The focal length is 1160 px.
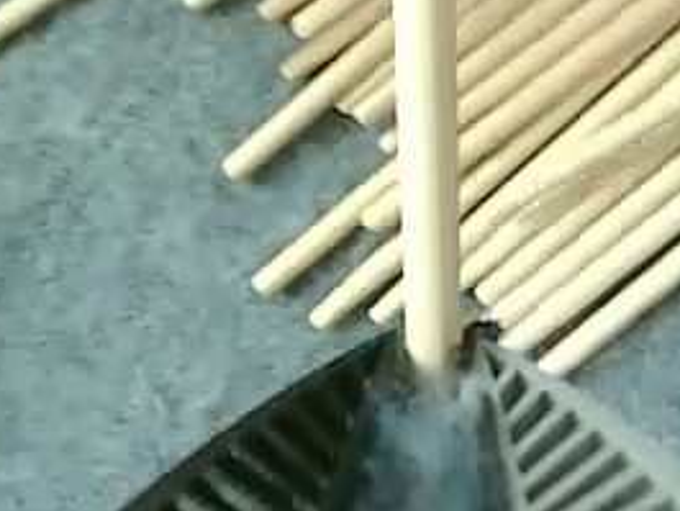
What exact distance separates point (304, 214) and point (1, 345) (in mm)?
81

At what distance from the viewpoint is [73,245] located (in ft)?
0.877

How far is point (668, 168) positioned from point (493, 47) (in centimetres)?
4.1

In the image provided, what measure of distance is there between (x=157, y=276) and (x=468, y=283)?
0.233ft

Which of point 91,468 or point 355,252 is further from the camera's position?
point 91,468

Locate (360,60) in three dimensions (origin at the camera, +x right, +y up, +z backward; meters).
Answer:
(0.004, 0.040, -0.234)

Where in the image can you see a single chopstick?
(416, 34)

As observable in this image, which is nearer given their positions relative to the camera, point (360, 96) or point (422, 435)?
point (422, 435)

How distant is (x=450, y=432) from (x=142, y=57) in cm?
15.3

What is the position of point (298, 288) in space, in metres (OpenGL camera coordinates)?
(-0.009, -0.007, -0.251)

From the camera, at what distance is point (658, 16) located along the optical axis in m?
0.210

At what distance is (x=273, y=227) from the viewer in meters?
0.250

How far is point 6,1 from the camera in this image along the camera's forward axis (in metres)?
0.260

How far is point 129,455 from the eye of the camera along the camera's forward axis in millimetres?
271

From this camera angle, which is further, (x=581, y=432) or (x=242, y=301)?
(x=242, y=301)

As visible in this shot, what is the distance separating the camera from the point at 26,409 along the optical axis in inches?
10.96

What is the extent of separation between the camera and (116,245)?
0.865 feet

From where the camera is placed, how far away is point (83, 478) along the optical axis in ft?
0.907
